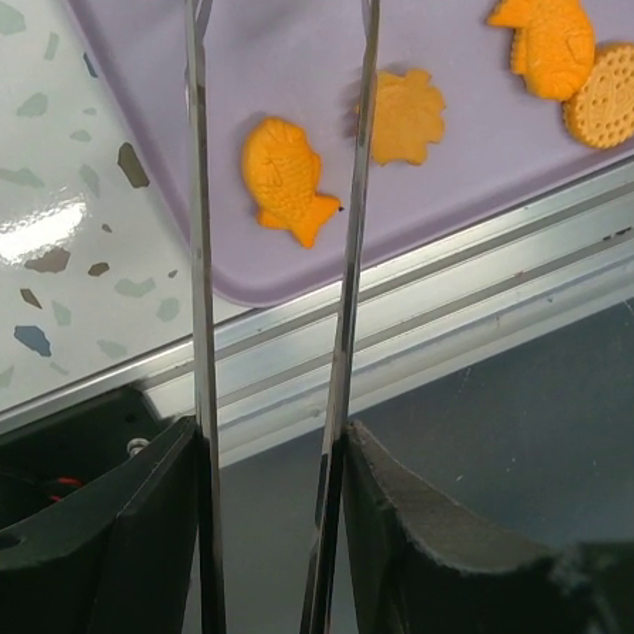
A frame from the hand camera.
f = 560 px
[request] Along the gripper's pointing direction, how far is the fingertip plane from the lilac tray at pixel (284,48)?
[A] 0.171 m [B] 0.268 m
[reply] [A]
[request] Tell me the sideways distance I'd have to cover to line up with the lilac tray.
[reply] Right: 0.002 m
